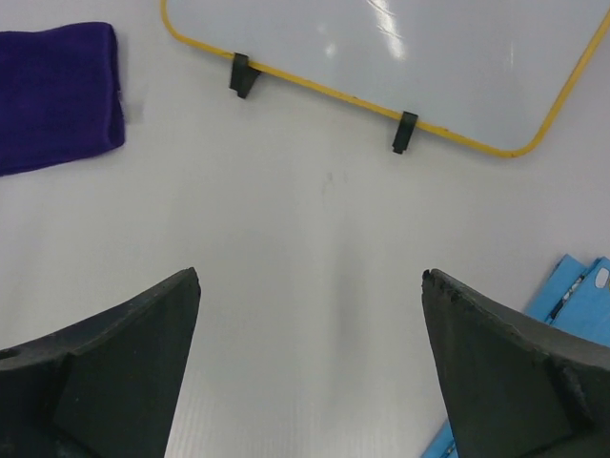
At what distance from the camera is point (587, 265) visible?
0.325m

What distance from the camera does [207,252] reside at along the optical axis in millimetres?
331

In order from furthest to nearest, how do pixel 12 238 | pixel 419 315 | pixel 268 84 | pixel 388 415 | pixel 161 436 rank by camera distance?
pixel 268 84 → pixel 12 238 → pixel 419 315 → pixel 388 415 → pixel 161 436

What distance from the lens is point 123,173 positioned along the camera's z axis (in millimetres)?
359

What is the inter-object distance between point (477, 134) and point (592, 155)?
12.5 cm

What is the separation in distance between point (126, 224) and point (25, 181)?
10.2 cm

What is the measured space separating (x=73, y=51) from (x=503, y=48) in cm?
37.7

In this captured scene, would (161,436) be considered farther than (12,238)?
No

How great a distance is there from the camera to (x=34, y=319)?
313mm

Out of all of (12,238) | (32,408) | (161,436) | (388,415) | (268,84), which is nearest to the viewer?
(32,408)

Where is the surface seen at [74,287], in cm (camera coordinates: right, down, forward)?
(-17.8, 4.6, 32.1)

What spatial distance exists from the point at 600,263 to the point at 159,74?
416 millimetres

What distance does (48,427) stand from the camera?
6.6 centimetres

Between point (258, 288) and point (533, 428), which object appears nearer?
point (533, 428)

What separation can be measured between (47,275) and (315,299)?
21.2cm

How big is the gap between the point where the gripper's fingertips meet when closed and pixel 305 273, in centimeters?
17.6

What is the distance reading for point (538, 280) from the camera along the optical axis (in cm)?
32.1

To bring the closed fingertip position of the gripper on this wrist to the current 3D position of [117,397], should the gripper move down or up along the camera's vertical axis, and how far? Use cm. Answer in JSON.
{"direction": "down", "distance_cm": 1.9}

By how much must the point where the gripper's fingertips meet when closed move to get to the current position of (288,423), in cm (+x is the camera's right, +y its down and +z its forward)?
(-1.3, 11.7, 13.5)

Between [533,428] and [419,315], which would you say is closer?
[533,428]

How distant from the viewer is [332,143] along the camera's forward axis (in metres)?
0.369

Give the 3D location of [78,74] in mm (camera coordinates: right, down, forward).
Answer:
(-209, -142, 383)

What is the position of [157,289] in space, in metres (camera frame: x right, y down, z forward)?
(-0.043, 0.018, 0.120)

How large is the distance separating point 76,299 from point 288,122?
0.228 m

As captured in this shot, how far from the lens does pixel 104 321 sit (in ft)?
0.314

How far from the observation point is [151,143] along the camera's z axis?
1.212 ft

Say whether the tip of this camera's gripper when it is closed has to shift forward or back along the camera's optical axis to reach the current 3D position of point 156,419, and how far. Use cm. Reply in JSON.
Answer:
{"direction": "back", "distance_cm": 3.9}
